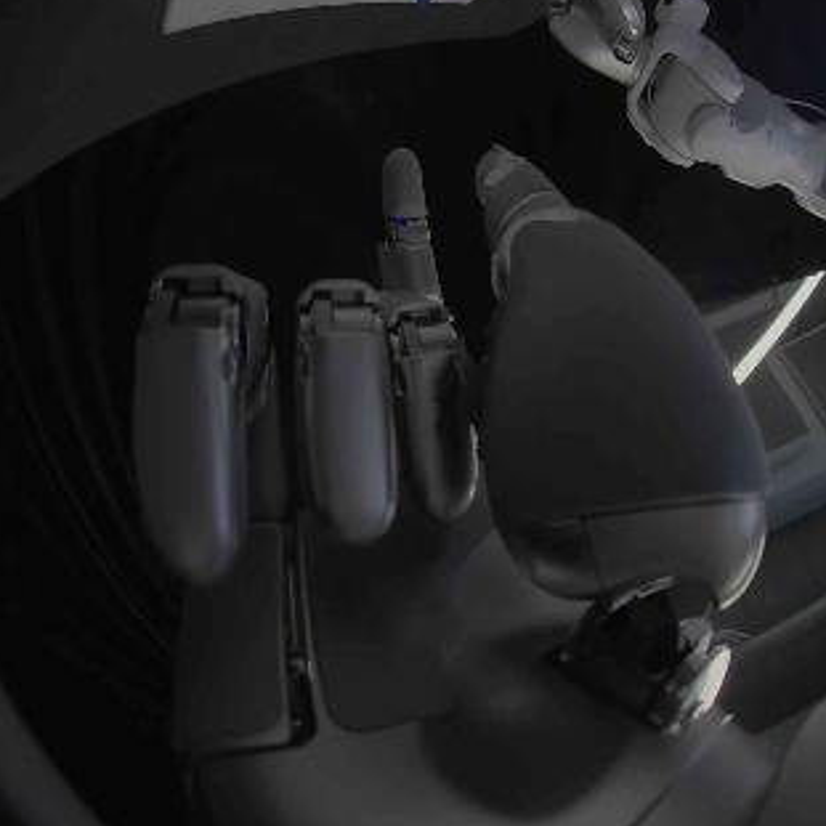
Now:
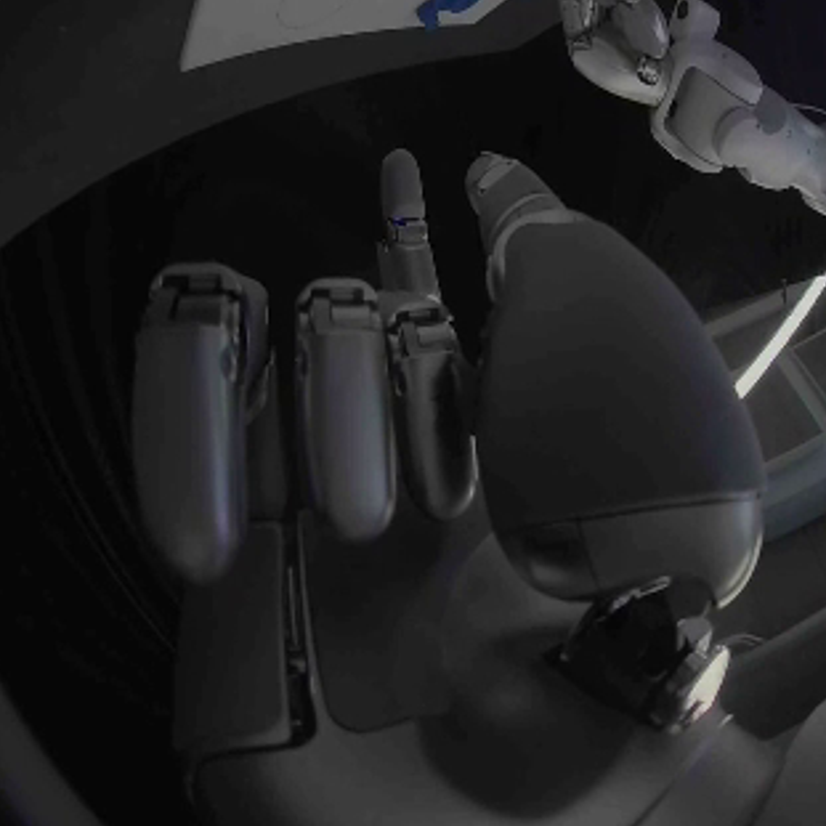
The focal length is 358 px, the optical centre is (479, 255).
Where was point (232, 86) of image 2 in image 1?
[218, 53]
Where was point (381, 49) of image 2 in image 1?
[372, 23]
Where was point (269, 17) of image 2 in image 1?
out of view
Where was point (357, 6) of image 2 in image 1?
out of view
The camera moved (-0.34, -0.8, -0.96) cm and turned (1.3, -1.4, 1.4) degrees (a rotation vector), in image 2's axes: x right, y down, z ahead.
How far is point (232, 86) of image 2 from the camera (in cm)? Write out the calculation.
In image 1: (218, 53)
Lens distortion: too large to triangulate
Depth ≈ 25.5 cm
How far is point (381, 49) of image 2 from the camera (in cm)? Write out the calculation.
In image 1: (372, 23)
Lens distortion: too large to triangulate
Depth ≈ 39.5 cm
